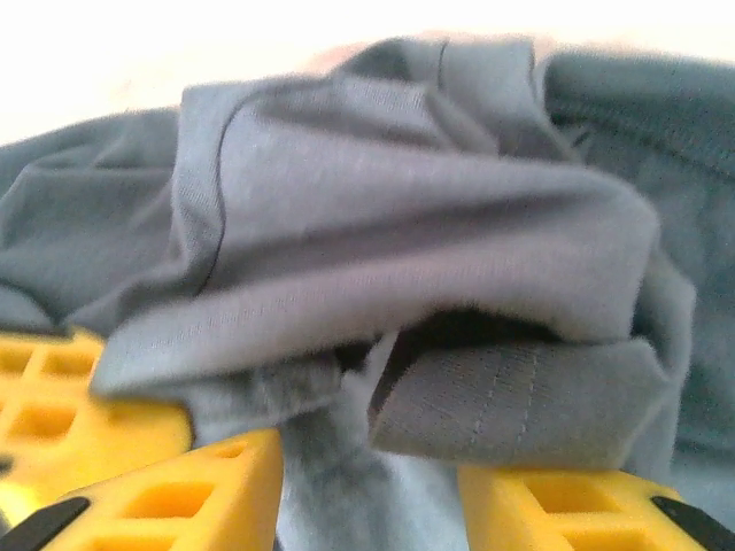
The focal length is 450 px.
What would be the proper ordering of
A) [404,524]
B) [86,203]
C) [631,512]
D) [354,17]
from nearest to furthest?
[631,512] < [404,524] < [354,17] < [86,203]

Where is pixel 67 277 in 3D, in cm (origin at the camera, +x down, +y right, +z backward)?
(-0.2, -15.3, -22.8)

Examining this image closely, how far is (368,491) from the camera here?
0.14 m

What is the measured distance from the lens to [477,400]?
0.238ft

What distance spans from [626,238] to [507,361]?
0.03m

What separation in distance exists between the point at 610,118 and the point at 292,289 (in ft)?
0.36

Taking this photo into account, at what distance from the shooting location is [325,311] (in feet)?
0.27

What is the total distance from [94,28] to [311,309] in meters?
0.26

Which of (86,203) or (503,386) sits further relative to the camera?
(86,203)

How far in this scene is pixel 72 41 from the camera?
254 millimetres

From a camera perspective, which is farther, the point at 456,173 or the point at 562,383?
the point at 456,173

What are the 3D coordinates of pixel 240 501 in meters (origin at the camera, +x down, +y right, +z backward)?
(0.033, -0.019, -0.066)

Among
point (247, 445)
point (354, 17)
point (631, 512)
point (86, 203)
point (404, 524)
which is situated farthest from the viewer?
point (86, 203)

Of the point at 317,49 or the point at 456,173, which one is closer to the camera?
the point at 456,173

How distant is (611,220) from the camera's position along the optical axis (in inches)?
3.16

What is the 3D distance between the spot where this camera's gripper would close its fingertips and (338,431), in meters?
0.04

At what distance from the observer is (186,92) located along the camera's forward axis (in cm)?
12.0

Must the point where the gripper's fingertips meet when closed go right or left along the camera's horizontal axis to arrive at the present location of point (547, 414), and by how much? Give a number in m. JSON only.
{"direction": "right", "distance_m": 0.027}

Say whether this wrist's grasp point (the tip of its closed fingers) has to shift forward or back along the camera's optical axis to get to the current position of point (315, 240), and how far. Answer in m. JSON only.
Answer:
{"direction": "forward", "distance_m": 0.020}

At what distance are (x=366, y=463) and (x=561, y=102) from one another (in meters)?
0.12

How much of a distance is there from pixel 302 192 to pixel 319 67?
0.10 m

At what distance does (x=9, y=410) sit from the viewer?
0.302 feet

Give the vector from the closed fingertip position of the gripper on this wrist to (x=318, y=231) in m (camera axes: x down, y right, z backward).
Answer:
(-0.047, -0.013, -0.019)

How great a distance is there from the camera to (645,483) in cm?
6.7

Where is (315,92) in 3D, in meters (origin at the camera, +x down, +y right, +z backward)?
(-0.046, -0.013, -0.110)

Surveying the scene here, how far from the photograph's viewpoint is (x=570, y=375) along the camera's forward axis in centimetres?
7.0

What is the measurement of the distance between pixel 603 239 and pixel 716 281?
0.251 ft
